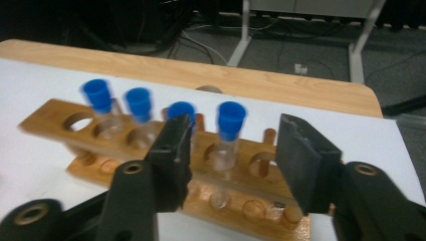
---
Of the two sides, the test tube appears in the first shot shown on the left.
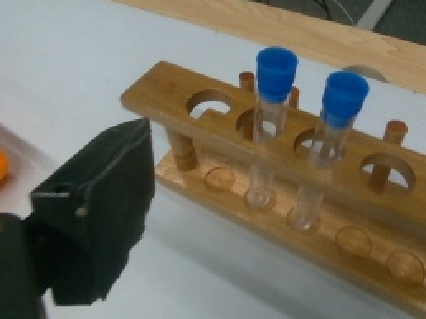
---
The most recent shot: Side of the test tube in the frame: right.
